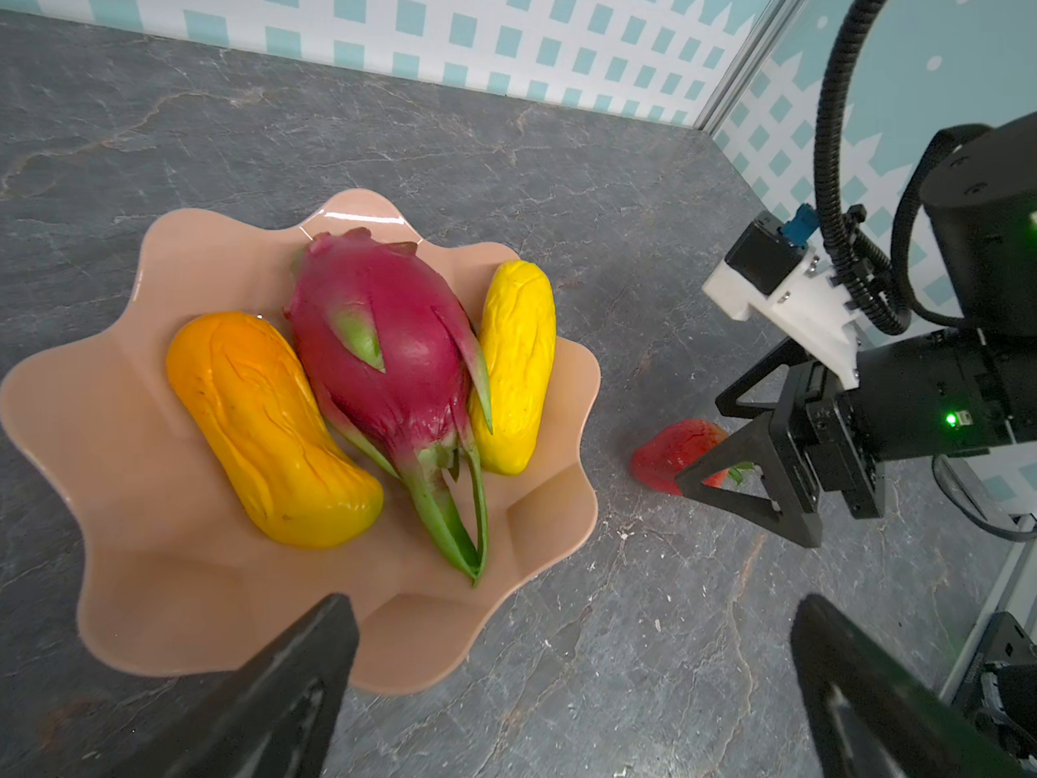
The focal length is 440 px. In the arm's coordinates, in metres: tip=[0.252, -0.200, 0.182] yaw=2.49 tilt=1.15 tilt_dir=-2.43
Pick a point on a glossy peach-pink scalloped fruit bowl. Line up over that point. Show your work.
Glossy peach-pink scalloped fruit bowl: pixel (194, 588)
Spot straight below the gripper: (456, 671)
Error right in the image ≈ -0.100 m
Error up in the image ≈ 0.026 m
Image right, in the arm's axes = (cos(yaw), sin(yaw)) = (cos(2.49), sin(2.49)) = (-0.795, 0.606)
Image up, in the arm's axes = (-sin(yaw), cos(yaw)) = (-0.606, -0.795)
Move = error right · image right + error up · image up = -0.100 · (-0.795, 0.606) + 0.026 · (-0.606, -0.795) = (0.064, -0.081) m
Target = tip + move = (0.252, -0.200) + (0.064, -0.081) = (0.316, -0.281) m
Distance to move = √(0.064² + (-0.081)²) = 0.103 m
Lined up before moving (within 0.02 m)? 0.103 ≥ 0.02, so no
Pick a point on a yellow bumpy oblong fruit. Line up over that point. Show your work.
Yellow bumpy oblong fruit: pixel (311, 498)
Spot straight below the gripper: (456, 671)
Error right in the image ≈ -0.070 m
Error up in the image ≈ 0.061 m
Image right, in the arm's axes = (cos(yaw), sin(yaw)) = (cos(2.49), sin(2.49)) = (-0.795, 0.606)
Image up, in the arm's axes = (-sin(yaw), cos(yaw)) = (-0.606, -0.795)
Move = error right · image right + error up · image up = -0.070 · (-0.795, 0.606) + 0.061 · (-0.606, -0.795) = (0.019, -0.091) m
Target = tip + move = (0.252, -0.200) + (0.019, -0.091) = (0.271, -0.291) m
Distance to move = √(0.019² + (-0.091)²) = 0.093 m
Lined up before moving (within 0.02 m)? 0.093 ≥ 0.02, so no
